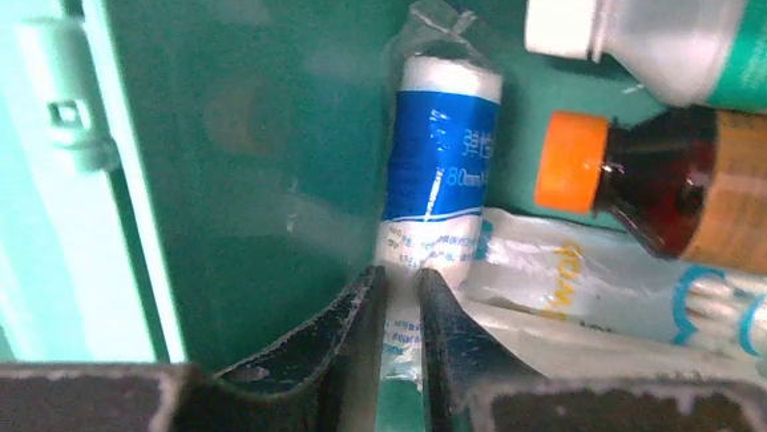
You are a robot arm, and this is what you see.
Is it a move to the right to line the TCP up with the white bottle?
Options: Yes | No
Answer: Yes
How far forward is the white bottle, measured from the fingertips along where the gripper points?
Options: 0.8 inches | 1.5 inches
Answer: 0.8 inches
